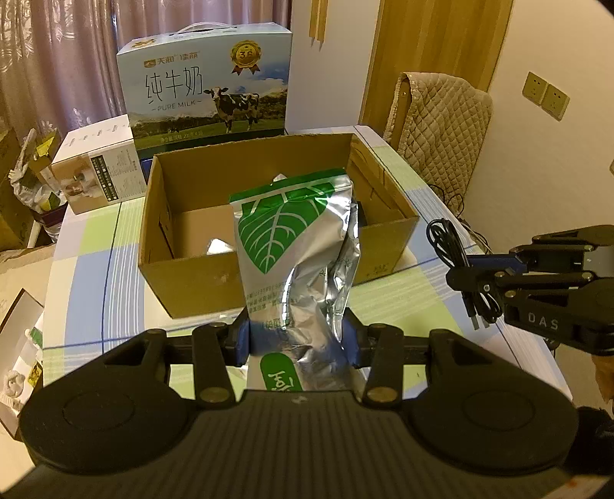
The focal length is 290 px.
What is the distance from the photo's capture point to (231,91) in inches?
15.70

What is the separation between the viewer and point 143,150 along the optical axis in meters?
0.419

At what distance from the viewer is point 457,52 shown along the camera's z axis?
0.605 m

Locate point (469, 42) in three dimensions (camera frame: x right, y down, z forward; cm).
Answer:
(50.9, -60.1, 57.9)

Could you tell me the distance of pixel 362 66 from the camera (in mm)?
654

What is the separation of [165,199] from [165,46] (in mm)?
240

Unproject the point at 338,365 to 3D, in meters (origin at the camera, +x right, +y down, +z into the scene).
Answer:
(0.017, 0.054, 0.118)

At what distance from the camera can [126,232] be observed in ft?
1.441

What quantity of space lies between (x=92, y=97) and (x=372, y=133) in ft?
4.472

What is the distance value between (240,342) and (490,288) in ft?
0.535

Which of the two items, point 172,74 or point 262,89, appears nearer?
point 172,74

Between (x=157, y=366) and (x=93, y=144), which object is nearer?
(x=157, y=366)

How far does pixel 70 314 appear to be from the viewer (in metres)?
0.326

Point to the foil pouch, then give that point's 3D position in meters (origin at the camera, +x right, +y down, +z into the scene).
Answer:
(296,246), at (-0.002, 0.001, 0.133)

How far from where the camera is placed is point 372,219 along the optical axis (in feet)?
1.465

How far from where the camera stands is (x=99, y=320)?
0.332 metres

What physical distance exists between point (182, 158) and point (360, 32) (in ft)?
1.938

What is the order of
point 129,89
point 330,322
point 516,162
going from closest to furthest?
1. point 330,322
2. point 129,89
3. point 516,162
